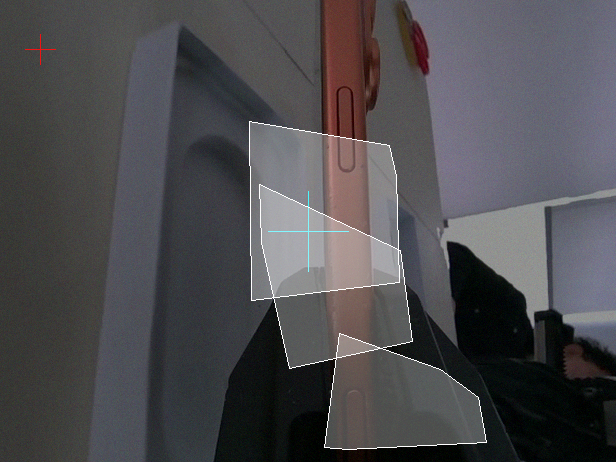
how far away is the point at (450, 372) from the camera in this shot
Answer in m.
Estimated at 0.062m.

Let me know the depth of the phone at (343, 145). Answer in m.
Around 0.080m.

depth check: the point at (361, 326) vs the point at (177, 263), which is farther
The point at (177, 263) is the more distant one.

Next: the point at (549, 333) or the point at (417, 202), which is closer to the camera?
The point at (549, 333) is nearer the lens.

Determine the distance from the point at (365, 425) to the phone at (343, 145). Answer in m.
My estimate is 0.049m.

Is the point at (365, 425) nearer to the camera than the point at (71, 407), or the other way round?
Should be the point at (365, 425).

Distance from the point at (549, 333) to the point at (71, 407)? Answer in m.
Just about 0.243m.

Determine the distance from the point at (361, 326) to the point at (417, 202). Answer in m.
My estimate is 0.543m.

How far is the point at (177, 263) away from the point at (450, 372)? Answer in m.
Approximately 0.115m.

